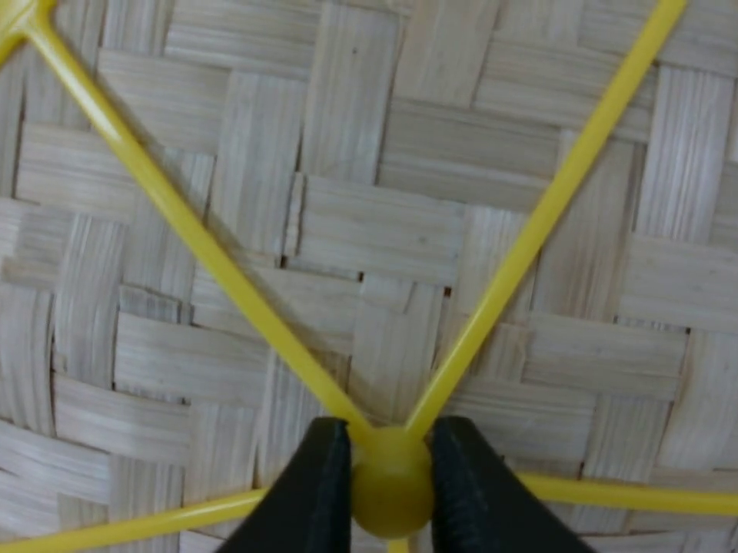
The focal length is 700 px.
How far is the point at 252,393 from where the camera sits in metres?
0.119

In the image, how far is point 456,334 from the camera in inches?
4.66

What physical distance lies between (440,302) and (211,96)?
0.169 ft

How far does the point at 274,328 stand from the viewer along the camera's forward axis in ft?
0.386

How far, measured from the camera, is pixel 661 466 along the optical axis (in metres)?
0.125

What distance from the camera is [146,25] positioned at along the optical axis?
0.113 metres

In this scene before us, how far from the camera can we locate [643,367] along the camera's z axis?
0.397 feet

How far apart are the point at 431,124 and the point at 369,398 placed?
0.154ft

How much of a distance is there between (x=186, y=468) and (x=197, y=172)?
52 mm

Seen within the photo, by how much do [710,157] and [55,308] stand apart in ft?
0.368

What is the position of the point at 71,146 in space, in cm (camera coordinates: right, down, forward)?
(-5.0, -2.2, 11.7)

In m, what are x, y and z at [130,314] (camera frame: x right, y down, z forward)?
(-0.040, 0.006, 0.118)

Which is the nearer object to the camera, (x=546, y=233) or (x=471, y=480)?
(x=471, y=480)

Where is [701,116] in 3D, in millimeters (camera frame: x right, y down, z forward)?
(55, -26, 116)

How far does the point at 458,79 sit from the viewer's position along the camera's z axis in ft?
0.373

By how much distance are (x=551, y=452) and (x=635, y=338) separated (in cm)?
2.5

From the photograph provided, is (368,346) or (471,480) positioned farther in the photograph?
(368,346)

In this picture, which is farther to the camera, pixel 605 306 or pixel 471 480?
pixel 605 306

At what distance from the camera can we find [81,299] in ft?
0.383

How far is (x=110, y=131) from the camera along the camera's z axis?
114 millimetres
